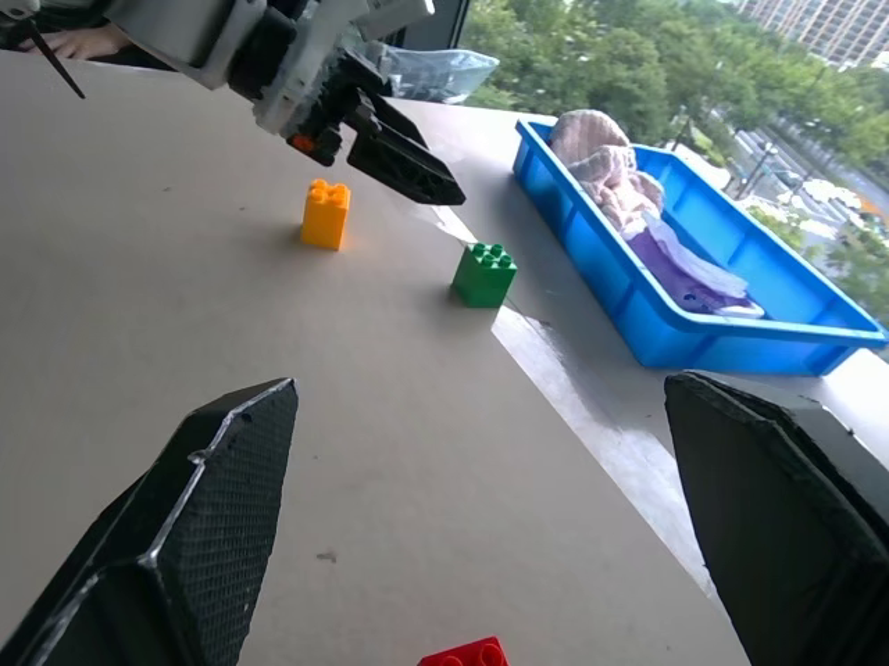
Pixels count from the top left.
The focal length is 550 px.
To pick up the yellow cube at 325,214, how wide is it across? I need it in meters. Approximately 0.030 m.
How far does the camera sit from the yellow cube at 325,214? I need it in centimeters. Around 40.3 cm.
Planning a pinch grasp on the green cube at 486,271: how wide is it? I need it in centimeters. Roughly 4.0 cm.
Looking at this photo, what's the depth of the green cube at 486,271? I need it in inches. Roughly 16.0 in from the viewpoint.
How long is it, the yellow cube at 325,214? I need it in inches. Around 1.8 in long.
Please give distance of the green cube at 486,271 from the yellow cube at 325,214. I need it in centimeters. Approximately 12.6 cm.
